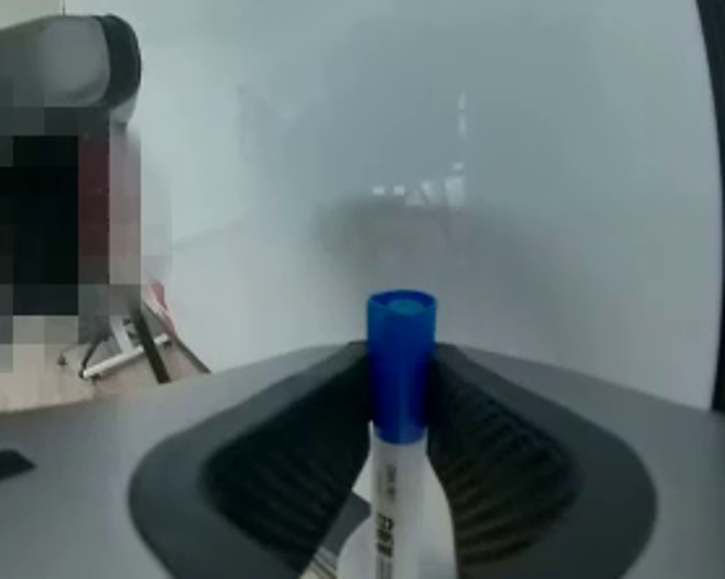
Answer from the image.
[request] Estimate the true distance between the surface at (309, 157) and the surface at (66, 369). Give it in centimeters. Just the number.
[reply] 327.6
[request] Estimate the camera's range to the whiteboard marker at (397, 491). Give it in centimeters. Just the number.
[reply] 13.1
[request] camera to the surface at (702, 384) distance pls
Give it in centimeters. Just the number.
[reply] 9.0
